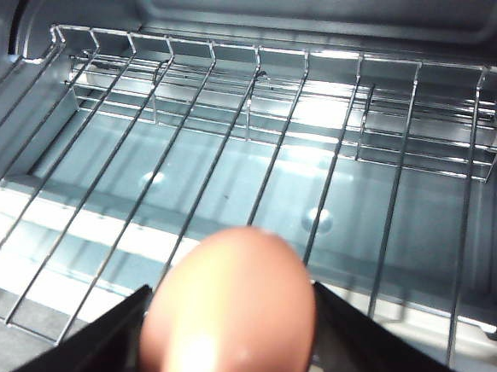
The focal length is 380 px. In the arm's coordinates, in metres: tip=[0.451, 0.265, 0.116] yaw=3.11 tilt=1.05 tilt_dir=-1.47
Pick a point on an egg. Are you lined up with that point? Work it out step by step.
Egg: at (227, 323)
Going straight down, the gripper lands at: (233, 295)
Gap right in the image ≈ 0.005 m
Gap up in the image ≈ -0.019 m
Image right, in the arm's axes = (cos(yaw), sin(yaw)) = (cos(3.11), sin(3.11)) = (-1.000, 0.032)
Image up, in the arm's axes = (-sin(yaw), cos(yaw)) = (-0.032, -1.000)
Move = gap right × image right + gap up × image up = 0.005 × (-1.000, 0.032) + (-0.019) × (-0.032, -1.000) = (-0.004, 0.019) m
New position = tip + move = (0.451, 0.265) + (-0.004, 0.019) = (0.447, 0.284) m
Length of the move = √((-0.004)² + 0.019²) = 0.019 m
Lined up (within 0.02 m)? 0.019 < 0.02, so yes
